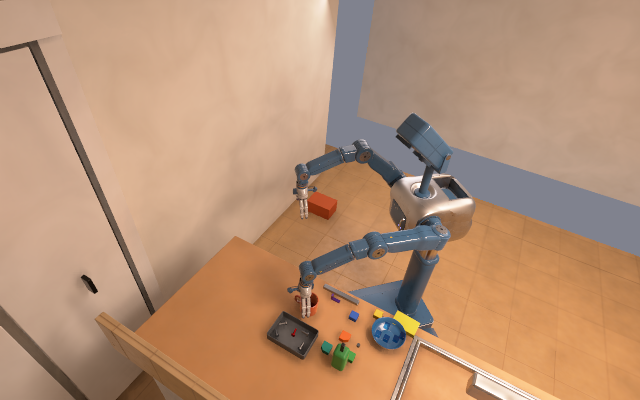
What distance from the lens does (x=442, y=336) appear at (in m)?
2.695

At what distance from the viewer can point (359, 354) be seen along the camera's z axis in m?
1.602

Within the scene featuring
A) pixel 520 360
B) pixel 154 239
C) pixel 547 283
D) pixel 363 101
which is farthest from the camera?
pixel 363 101

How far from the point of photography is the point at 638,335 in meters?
2.819

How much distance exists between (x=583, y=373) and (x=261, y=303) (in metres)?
2.448

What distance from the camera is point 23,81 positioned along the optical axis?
1145 mm

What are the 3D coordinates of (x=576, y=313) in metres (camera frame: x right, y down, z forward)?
(2.128, 0.942, 2.934)

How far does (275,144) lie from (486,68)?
2753 millimetres

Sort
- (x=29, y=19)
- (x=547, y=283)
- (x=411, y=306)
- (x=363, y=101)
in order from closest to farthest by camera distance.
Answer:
1. (x=29, y=19)
2. (x=411, y=306)
3. (x=547, y=283)
4. (x=363, y=101)

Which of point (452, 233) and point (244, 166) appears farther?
point (244, 166)

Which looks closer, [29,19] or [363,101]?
[29,19]

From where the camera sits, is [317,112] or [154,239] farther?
[317,112]

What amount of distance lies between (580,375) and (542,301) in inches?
23.96

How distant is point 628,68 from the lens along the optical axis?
3.459m

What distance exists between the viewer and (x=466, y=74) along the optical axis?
4204 millimetres

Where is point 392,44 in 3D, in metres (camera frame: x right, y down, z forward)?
(0.908, -1.948, 4.430)

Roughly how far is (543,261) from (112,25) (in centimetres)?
374.5

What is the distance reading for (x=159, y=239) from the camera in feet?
6.997

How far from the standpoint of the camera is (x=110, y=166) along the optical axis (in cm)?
156.4

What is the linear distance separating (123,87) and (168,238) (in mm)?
976

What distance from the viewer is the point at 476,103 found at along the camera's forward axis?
4330 mm

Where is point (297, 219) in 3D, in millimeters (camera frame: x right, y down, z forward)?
(-225, 195, 3536)

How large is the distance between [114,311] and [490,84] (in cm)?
429.0
